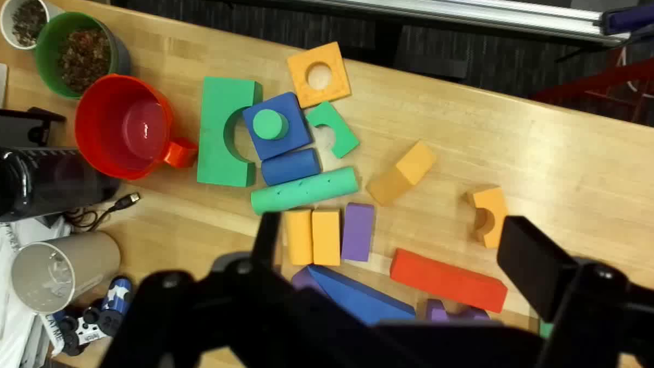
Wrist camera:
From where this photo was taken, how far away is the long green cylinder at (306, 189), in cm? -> Roughly 44.1 cm from the viewpoint.
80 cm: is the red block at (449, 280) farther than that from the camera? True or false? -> false
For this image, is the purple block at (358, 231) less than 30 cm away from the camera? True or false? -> false
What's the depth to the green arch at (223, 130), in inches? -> Depth: 17.7 in.
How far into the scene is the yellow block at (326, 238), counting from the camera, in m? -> I'd say 0.438 m.
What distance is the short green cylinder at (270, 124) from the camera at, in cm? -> 41.4 cm.
